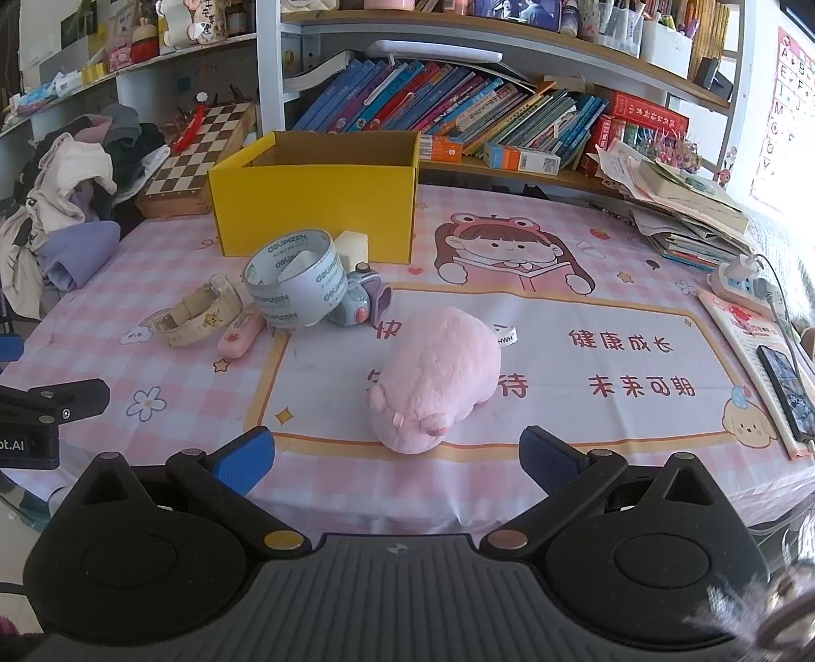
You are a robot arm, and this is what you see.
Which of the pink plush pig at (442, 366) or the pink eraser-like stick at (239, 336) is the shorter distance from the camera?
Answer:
pink plush pig
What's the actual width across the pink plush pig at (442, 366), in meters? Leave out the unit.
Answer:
0.063
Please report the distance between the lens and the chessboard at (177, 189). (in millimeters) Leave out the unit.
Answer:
513
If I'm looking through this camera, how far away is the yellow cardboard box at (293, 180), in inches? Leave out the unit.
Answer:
14.5
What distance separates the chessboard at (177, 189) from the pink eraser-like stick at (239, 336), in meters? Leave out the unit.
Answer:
0.391
